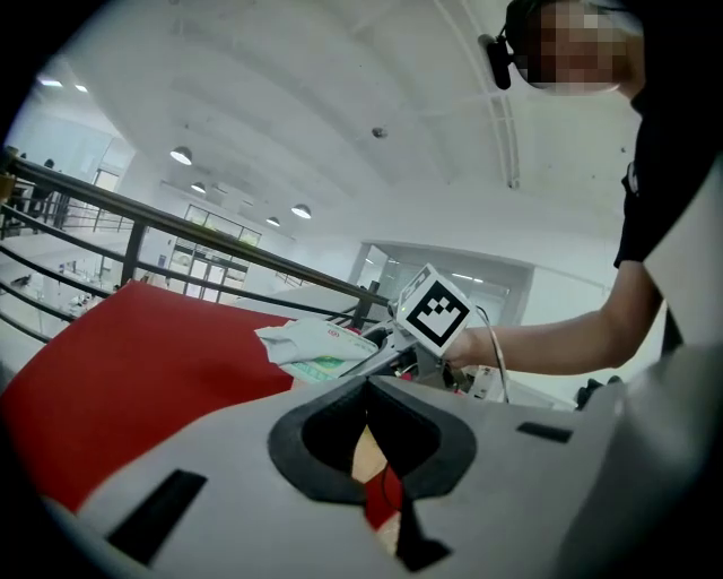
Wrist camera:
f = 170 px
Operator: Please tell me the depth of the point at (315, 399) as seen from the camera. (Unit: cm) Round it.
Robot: 7 cm
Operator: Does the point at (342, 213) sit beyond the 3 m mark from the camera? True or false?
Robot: true
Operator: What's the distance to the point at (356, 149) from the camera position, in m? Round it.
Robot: 2.93 m
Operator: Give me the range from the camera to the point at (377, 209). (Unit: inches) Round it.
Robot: 159 in
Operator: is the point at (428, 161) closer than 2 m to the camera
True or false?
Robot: false
